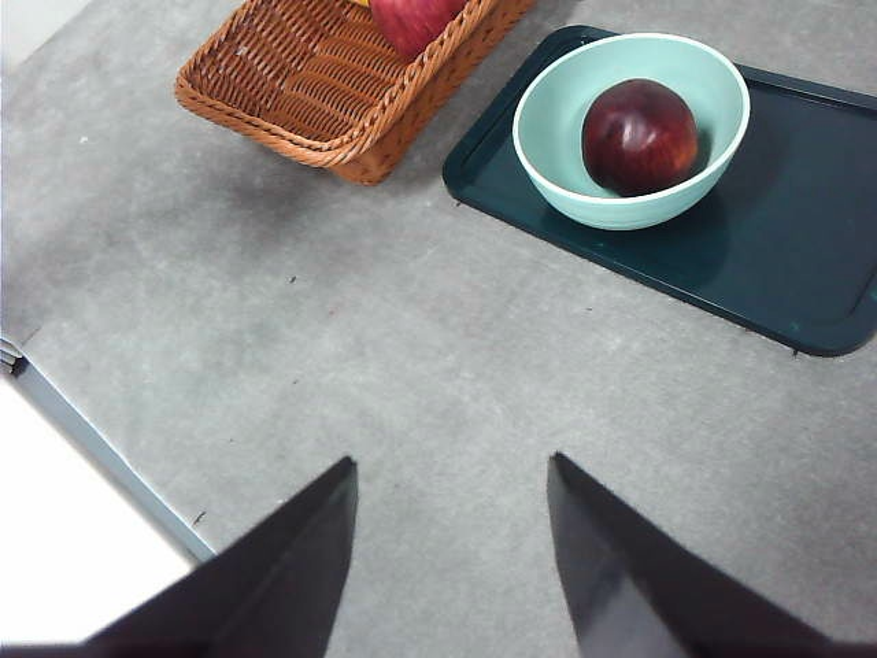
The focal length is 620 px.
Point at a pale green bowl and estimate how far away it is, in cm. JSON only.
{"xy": [554, 151], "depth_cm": 36.7}
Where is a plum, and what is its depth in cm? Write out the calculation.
Position in the image: (640, 137)
Edges: (583, 138), (698, 138)
Span in pixels = 698 - 583 = 115 px
True span ~ 5.9 cm
Distance = focal length * true span / span in pixels = 620 * 5.9 / 115 = 31.8 cm
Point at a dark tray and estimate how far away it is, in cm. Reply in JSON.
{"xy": [795, 262], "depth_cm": 32.3}
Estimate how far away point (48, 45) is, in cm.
66.1
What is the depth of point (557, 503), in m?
0.11
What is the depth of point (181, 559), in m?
0.34
